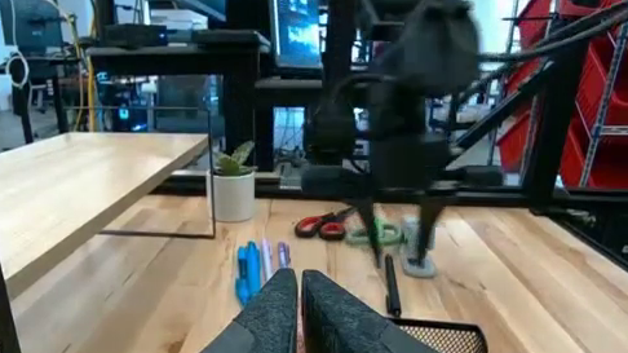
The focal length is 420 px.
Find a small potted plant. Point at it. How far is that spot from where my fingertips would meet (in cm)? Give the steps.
Where the fingertips would meet: pixel (302, 289), depth ~ 11.0 cm
Small potted plant: pixel (231, 180), depth ~ 63.6 cm
Forward = object depth - fingertip depth = 63.6 - 11.0 = 52.6 cm
Right of the fingertips ~ -5.8 cm
Down from the fingertips ~ -7.4 cm
Total distance = sqrt(forward**2 + right**2 + down**2) = sqrt(52.6**2 + (-5.8)**2 + (-7.4)**2) = 53.4 cm
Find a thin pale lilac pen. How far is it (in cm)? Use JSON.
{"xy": [266, 245], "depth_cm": 57.0}
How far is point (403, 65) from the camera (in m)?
0.32
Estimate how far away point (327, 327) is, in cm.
7.8
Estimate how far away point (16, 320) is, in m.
0.41
